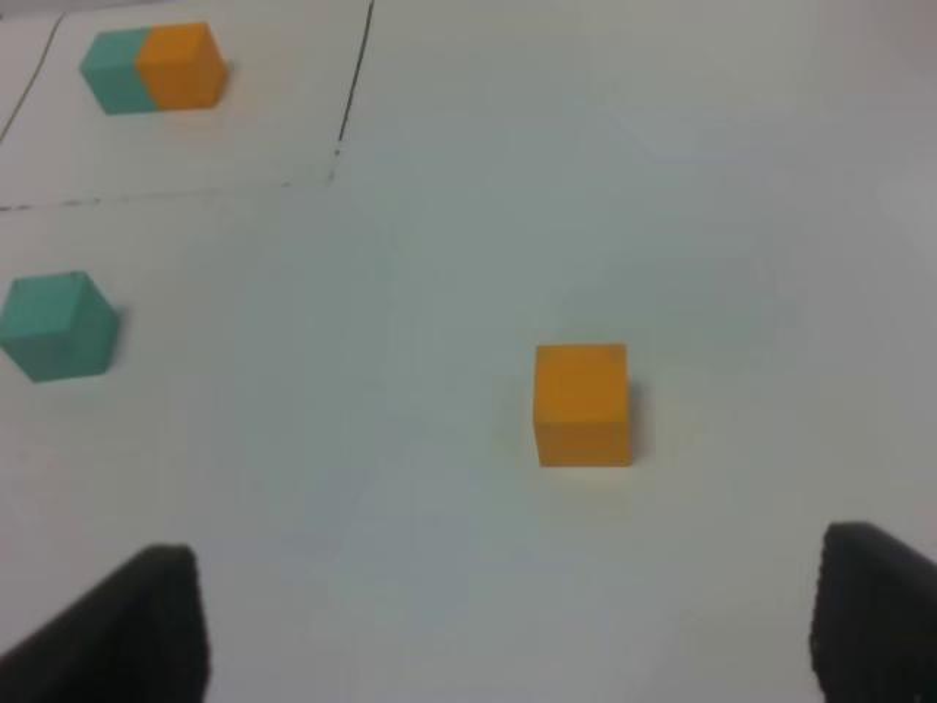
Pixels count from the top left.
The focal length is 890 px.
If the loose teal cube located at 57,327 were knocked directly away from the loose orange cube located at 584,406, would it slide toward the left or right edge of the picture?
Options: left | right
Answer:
left
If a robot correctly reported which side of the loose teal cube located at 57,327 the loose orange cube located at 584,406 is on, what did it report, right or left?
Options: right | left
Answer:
right
